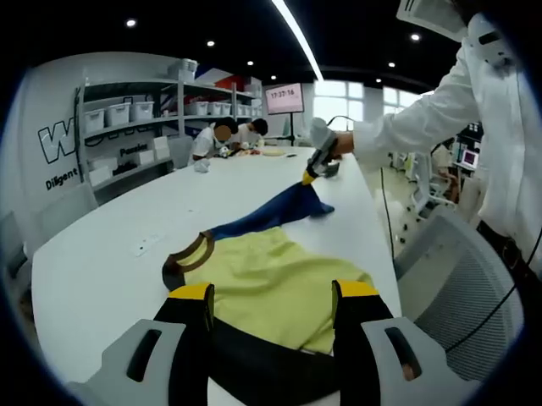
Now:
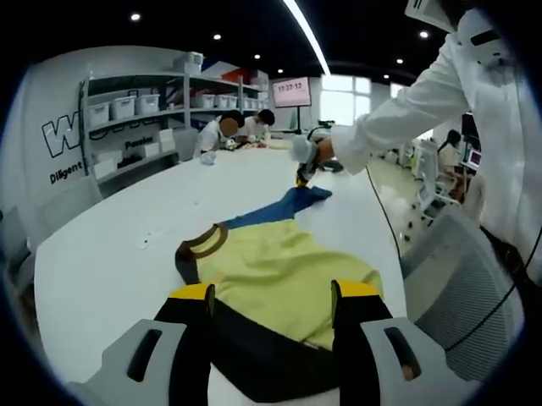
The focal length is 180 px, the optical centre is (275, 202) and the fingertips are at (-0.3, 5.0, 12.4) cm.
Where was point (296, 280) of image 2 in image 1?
[285, 290]
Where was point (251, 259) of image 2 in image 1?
[239, 270]
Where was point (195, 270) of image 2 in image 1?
[183, 284]
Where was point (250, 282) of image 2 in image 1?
[238, 294]
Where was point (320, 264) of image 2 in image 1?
[310, 271]
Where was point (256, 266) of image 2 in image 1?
[244, 277]
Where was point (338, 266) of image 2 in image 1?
[328, 272]
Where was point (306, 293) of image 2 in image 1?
[296, 302]
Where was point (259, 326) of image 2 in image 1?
[251, 336]
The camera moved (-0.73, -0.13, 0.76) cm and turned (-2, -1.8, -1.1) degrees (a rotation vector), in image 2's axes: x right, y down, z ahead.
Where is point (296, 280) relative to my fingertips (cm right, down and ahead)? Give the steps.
In image 1: (285, 290)
Lens distortion: small
With the camera's turn undone = (285, 290) rotated by (2, 1.8, 1.1) degrees = (289, 283)
Parallax in x = 289 - 296 = -7 px, too small to triangulate
Depth by eye ≈ 27.0 cm
Right of the camera ≈ 3.5 cm
Down from the camera ≈ 12.6 cm
Offset = (right, down, depth) - fingertips = (3.5, 12.6, 27.0) - (-0.3, 5.0, 12.4) = (3.8, 7.6, 14.6) cm
Would closing now pinch that exact spot? no
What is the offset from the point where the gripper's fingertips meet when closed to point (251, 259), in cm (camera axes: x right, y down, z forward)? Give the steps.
In image 1: (239, 270)
Lens distortion: small
With the camera's turn undone = (239, 270) rotated by (2, 1.8, 1.1) degrees = (244, 262)
Parallax in x = 244 - 251 = -7 px, too small to triangulate
Depth by eye ≈ 31.8 cm
Right of the camera ≈ -4.3 cm
Down from the camera ≈ 10.5 cm
Offset = (right, down, depth) - fingertips = (-4.3, 10.5, 31.8) - (-0.3, 5.0, 12.4) = (-4.0, 5.5, 19.4) cm
Would closing now pinch that exact spot? no
